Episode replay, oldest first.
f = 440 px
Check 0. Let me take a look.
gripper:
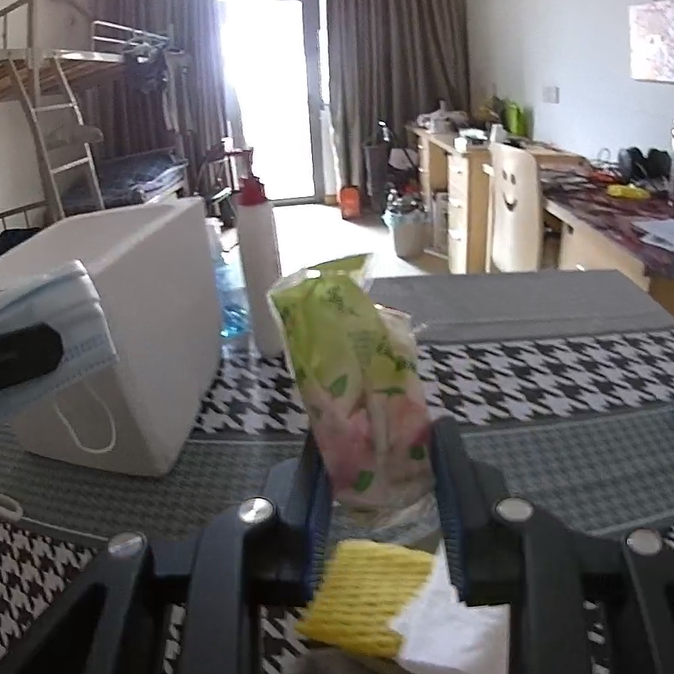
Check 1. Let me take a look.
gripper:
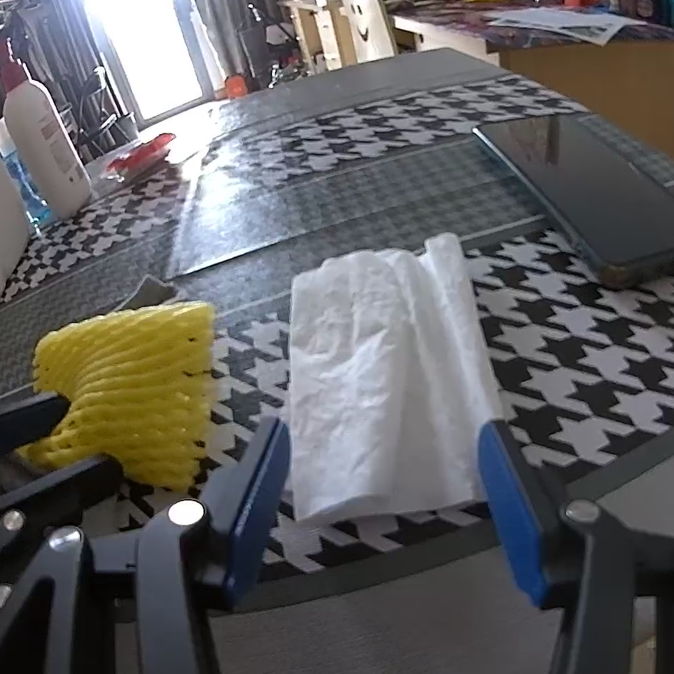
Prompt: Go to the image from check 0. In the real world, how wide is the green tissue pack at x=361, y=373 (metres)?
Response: That'd be about 0.032 m.

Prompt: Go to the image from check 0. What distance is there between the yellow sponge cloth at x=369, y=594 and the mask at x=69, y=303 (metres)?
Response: It's about 0.186 m.

